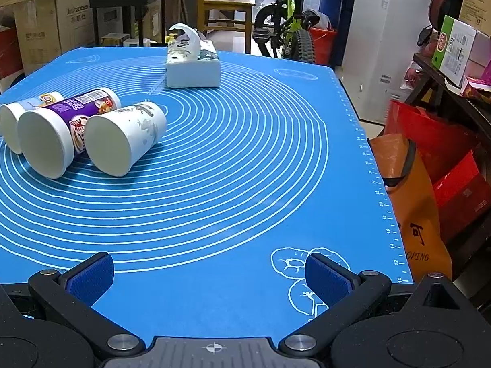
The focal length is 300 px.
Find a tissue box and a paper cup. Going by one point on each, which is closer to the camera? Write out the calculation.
Tissue box: at (184, 73), depth ≈ 46.5 cm
Paper cup: at (119, 136), depth ≈ 27.5 cm
Depths: 27.5 < 46.5
Answer: paper cup
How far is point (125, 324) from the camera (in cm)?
18.9
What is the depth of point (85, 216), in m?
0.262
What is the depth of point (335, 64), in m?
1.895
